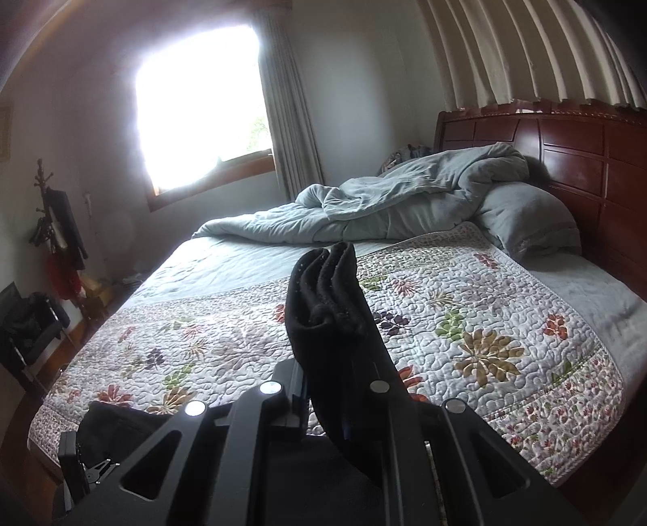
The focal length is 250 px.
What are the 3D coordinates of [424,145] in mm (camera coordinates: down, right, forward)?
(-1124, 871, 1801)

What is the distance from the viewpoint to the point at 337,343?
0.291 ft

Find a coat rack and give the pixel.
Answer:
(57,227)

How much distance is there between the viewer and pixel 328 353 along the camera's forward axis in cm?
8.8

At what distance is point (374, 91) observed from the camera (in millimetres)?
1733

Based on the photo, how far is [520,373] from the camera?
0.29m

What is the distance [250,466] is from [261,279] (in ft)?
2.86

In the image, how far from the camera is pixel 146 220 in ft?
6.56

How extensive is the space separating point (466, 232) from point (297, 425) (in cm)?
84.7

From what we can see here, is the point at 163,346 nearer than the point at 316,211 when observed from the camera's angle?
Yes

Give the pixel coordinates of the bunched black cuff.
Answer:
(328,300)

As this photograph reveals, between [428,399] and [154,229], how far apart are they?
262.4 cm

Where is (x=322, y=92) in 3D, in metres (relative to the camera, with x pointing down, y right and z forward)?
(-1.543, -0.008, 1.673)

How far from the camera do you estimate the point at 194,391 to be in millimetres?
422

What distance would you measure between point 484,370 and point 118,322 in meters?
1.19

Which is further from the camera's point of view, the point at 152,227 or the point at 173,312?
the point at 152,227

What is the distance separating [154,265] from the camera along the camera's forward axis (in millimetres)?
2166

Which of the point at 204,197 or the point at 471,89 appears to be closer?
the point at 471,89

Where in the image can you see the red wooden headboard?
[566,154]

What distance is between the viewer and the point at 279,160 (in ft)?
6.07
